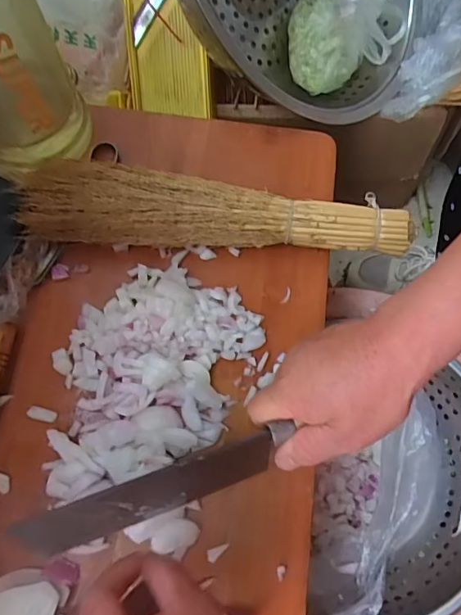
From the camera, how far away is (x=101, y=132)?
500mm

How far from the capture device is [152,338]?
0.425 meters

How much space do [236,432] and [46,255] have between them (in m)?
0.239

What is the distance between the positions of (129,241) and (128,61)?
0.267 meters

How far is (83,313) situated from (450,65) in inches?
19.57

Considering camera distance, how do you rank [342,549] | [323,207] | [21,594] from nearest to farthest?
[21,594]
[323,207]
[342,549]

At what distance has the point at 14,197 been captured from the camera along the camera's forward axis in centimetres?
42.8

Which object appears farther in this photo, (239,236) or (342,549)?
(342,549)

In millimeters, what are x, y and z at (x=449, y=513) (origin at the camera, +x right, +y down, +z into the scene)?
(259, 245, 540)

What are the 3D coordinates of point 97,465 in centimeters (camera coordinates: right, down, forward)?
(-10.6, 12.8, 39.3)

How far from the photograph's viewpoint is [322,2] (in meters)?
0.572

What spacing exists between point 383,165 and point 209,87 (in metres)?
0.263

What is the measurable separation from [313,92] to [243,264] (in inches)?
10.70

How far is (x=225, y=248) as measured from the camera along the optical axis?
463mm

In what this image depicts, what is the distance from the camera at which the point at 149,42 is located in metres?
0.562

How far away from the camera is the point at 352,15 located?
54.2cm

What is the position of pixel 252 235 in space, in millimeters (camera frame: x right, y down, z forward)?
(21, -67, 444)

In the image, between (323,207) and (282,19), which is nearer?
(323,207)

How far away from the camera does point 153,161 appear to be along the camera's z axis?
512 mm

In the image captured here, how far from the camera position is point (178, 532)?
0.381m

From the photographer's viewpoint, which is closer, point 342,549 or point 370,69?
point 342,549

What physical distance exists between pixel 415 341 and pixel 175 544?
252 mm

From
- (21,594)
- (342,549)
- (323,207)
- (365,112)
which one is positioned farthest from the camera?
(365,112)
